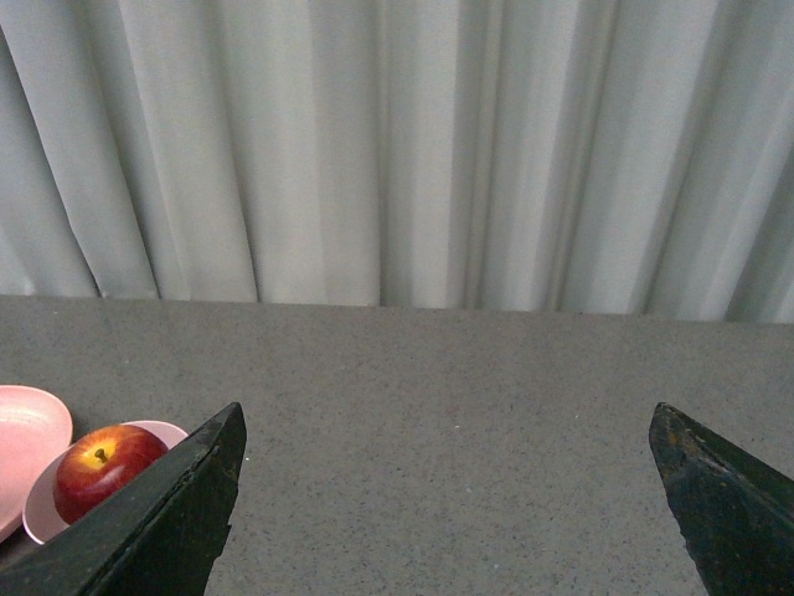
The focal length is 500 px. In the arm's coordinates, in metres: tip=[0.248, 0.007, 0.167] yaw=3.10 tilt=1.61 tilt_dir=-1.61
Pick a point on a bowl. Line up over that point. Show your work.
Bowl: pixel (37, 507)
Spot straight below the gripper: below the picture
Error right in the picture ≈ -0.286 m
Error up in the picture ≈ 0.176 m
Picture right, in the arm's axes = (cos(yaw), sin(yaw)) = (cos(3.10), sin(3.10)) = (-0.999, 0.042)
Picture up, in the arm's axes = (-sin(yaw), cos(yaw)) = (-0.042, -0.999)
Move = error right * picture right + error up * picture up = -0.286 * (-0.999, 0.042) + 0.176 * (-0.042, -0.999) = (0.278, -0.188) m
New position = tip + move = (0.248, 0.007) + (0.278, -0.188) = (0.526, -0.181) m
Length of the move = sqrt(0.278^2 + (-0.188)^2) = 0.336 m
Already lined up (within 0.02 m)? 0.336 >= 0.02, so no
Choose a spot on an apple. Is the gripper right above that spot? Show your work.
Apple: pixel (107, 462)
Spot straight below the gripper: below the picture
Error right in the picture ≈ -0.217 m
Error up in the picture ≈ 0.174 m
Picture right, in the arm's axes = (cos(yaw), sin(yaw)) = (cos(3.10), sin(3.10)) = (-0.999, 0.042)
Picture up, in the arm's axes = (-sin(yaw), cos(yaw)) = (-0.042, -0.999)
Move = error right * picture right + error up * picture up = -0.217 * (-0.999, 0.042) + 0.174 * (-0.042, -0.999) = (0.209, -0.183) m
New position = tip + move = (0.248, 0.007) + (0.209, -0.183) = (0.457, -0.176) m
Length of the move = sqrt(0.209^2 + (-0.183)^2) = 0.278 m
Lined up (within 0.02 m)? 0.278 >= 0.02, so no
